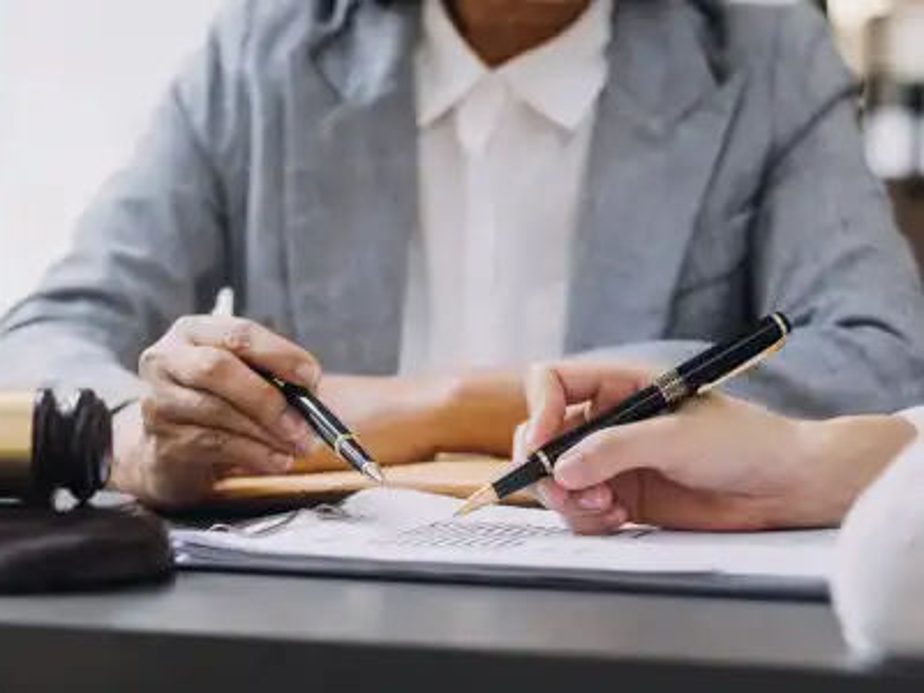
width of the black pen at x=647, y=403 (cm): 1.1
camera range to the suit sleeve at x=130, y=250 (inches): 64.0
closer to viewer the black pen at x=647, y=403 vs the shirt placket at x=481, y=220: black pen
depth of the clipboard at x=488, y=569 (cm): 91.9
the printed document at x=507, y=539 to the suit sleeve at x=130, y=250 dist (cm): 66.3
